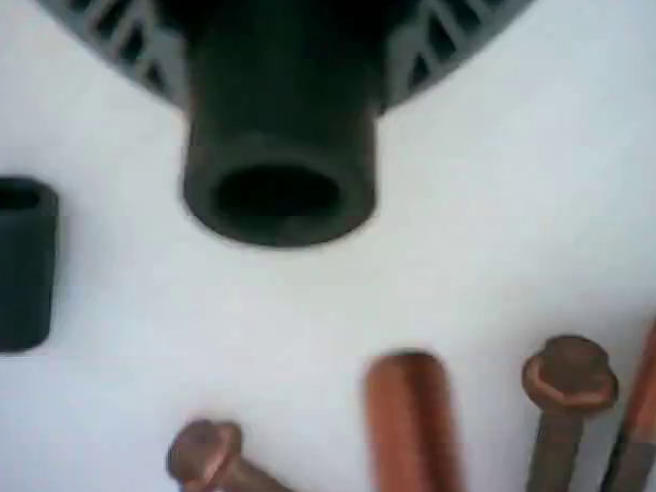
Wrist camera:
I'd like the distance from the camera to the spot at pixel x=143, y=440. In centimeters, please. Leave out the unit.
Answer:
19.0
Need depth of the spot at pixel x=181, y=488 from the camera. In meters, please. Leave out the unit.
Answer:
0.179
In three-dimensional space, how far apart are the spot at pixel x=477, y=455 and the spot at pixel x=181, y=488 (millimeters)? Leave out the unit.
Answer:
110
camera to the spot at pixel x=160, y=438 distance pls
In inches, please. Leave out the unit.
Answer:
7.5
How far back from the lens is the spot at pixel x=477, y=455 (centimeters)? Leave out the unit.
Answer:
18.4
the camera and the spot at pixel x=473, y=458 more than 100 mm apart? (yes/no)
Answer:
Yes.
